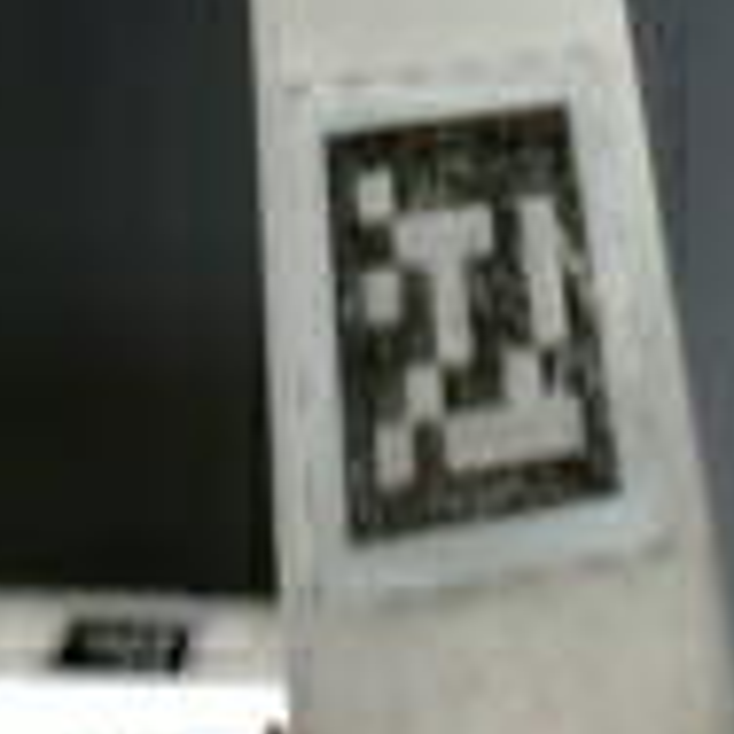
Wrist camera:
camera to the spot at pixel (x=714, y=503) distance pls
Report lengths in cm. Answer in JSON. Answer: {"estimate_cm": 23.0}
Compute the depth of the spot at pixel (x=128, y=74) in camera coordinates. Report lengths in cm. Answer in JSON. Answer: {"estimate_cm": 22.3}
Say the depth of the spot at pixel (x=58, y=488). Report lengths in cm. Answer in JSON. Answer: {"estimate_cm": 22.7}
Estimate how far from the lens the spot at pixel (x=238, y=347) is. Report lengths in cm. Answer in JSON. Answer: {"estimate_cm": 22.6}
